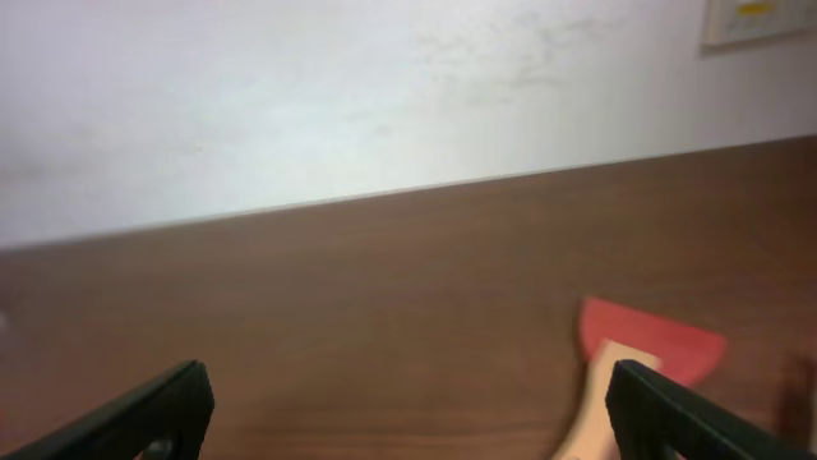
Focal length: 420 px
Say whether the arm needs to shift left or right to align with the beige handle at pixel <594, 417>.
Answer: right
How far forward must the end effector still travel before its fingertips draw even with the beige handle at pixel <594, 417> (centimeters)? Number only.
Answer: 11
How far do you have to raise or lower the gripper, in its own frame, to point straight at the beige handle at pixel <594, 417> (centimeters)?
Answer: down by 14
